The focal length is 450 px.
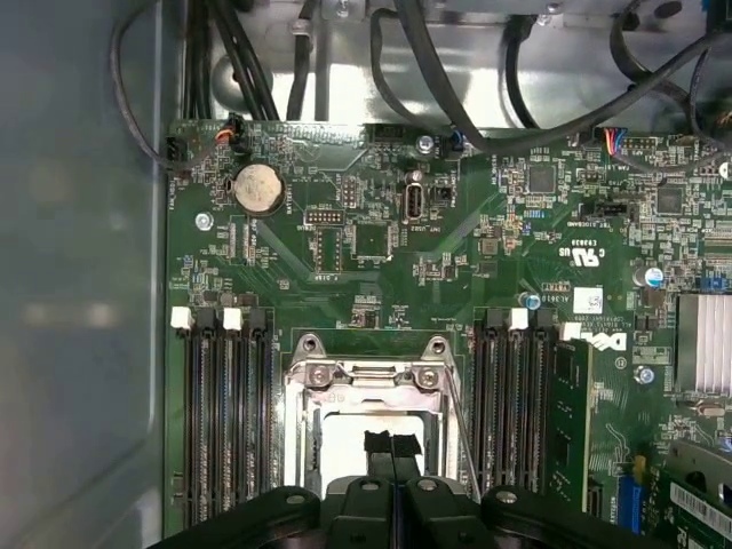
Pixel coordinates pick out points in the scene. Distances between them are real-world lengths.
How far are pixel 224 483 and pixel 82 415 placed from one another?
0.252 ft

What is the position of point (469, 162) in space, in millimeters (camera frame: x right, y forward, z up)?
(46, 200, 52)

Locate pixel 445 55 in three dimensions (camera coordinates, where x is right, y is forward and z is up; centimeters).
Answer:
(3.8, 21.2, 10.6)

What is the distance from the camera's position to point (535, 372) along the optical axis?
197 mm

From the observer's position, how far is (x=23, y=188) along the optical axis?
115mm

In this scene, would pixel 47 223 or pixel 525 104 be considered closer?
pixel 47 223

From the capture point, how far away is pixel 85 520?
5.73 inches

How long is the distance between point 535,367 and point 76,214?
18.3cm

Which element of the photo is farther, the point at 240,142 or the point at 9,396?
the point at 240,142

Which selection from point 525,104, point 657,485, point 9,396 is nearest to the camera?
point 9,396

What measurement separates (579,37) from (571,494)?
0.674ft

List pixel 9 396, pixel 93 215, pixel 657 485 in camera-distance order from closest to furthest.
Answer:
pixel 9 396, pixel 93 215, pixel 657 485

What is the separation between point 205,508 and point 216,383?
5.6cm

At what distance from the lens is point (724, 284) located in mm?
203

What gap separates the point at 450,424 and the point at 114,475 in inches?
5.25

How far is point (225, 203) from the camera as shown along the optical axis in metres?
0.197

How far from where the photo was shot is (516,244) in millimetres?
201

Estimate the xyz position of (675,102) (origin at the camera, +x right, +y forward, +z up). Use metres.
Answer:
(0.140, 0.203, 0.081)

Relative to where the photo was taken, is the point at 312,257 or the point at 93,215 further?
the point at 312,257

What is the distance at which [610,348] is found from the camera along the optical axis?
0.665ft

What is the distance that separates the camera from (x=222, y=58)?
21.1 cm

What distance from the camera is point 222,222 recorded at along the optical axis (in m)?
0.197

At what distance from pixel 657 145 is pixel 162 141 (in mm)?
218
